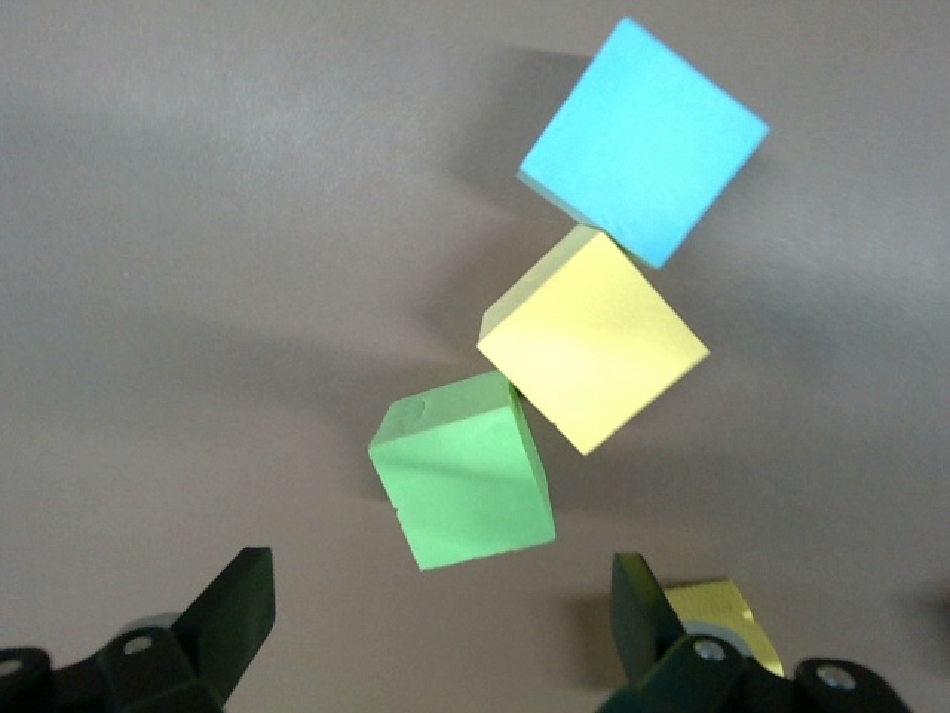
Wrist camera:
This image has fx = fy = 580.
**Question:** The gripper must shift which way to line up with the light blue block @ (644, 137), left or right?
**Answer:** Right

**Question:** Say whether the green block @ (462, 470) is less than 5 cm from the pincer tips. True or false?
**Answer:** False

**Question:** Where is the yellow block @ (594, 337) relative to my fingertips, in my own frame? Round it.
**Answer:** Right 5 cm; up 7 cm; forward 5 cm

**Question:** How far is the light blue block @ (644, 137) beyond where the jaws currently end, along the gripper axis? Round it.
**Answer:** About 4 cm

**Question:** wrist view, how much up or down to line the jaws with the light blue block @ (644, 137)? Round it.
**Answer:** Up 13 cm

